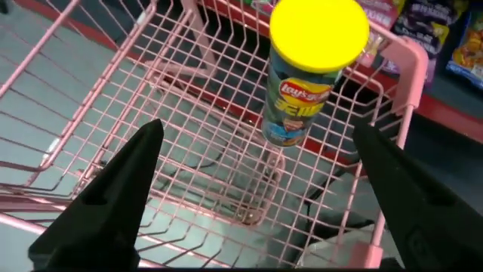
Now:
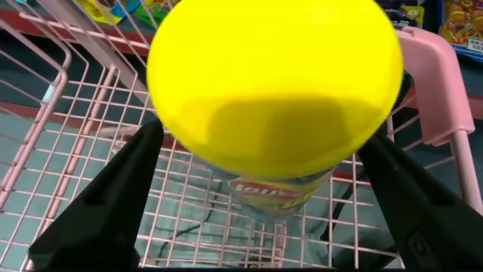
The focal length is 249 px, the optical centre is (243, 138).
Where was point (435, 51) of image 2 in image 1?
[417, 57]
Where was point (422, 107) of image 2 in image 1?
[398, 91]
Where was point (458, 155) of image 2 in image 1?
[404, 119]
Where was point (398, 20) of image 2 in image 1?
[424, 34]
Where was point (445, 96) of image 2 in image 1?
[411, 85]
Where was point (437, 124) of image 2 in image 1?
[401, 101]
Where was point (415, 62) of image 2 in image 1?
[404, 62]
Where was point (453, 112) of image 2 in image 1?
[410, 95]
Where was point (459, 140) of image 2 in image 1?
[407, 111]
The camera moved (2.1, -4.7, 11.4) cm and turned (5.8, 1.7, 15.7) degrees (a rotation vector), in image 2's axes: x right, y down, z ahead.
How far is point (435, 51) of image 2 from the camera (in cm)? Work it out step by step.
In image 1: (417, 57)
Lens distortion: small
Corrected for the turn = (417, 57) rotated by (-5.8, -1.7, -15.7) degrees = (377, 45)
Parallax in x = 377 − 435 = -58 px
Pixels from centre = 377 − 243 = 134 px
Depth = (focal length × move right − pixels from centre × move ahead) ÷ parallax = (249 × 2.1 − 134 × 11.4) ÷ (-58) = (522.9 − 1527.6) ÷ (-58) = -1004.7 ÷ (-58) = 17.3 cm
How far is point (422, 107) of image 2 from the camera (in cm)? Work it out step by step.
In image 1: (398, 91)
Lens distortion: small
Corrected for the turn = (398, 91) rotated by (-5.8, -1.7, -15.7) degrees = (371, 80)
Parallax in x = 371 − 422 = -51 px
Pixels from centre = 371 − 243 = 128 px
Depth = (focal length × move right − pixels from centre × move ahead) ÷ parallax = (249 × 2.1 − 128 × 11.4) ÷ (-51) = (522.9 − 1459.2) ÷ (-51) = -936.3 ÷ (-51) = 18.4 cm
